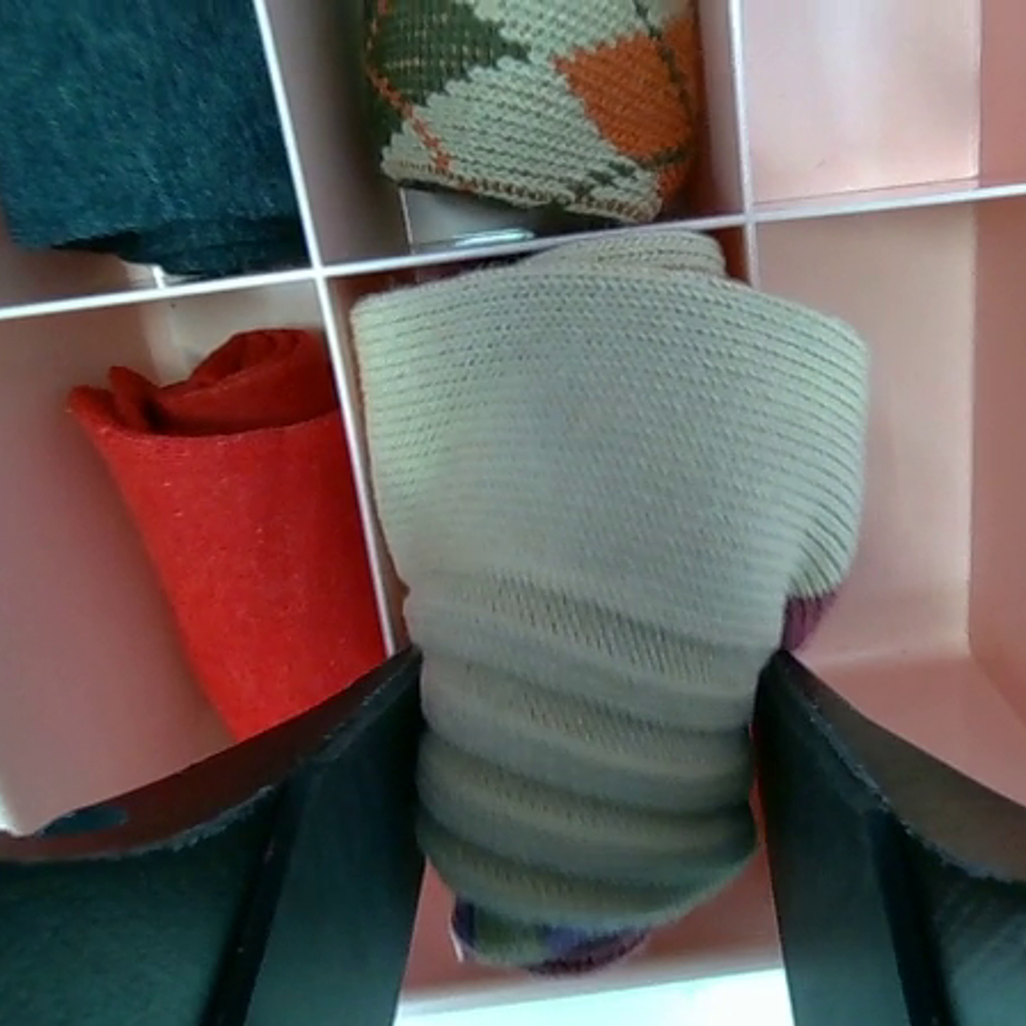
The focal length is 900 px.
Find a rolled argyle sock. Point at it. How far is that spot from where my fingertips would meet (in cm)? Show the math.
Where the fingertips would meet: pixel (599, 662), depth ≈ 14.9 cm
Rolled argyle sock: pixel (537, 92), depth ≈ 11.4 cm
Ahead = object depth - fingertip depth = 11.4 - 14.9 = -3.5 cm
Right of the fingertips ≈ -0.7 cm
Down from the fingertips ≈ -7.7 cm
Straight-line distance = sqrt(ahead^2 + right^2 + down^2) = sqrt((-3.5)^2 + (-0.7)^2 + (-7.7)^2) = 8.5 cm
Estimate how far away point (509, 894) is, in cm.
12.0
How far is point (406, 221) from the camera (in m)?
0.17
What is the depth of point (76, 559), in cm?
14.9
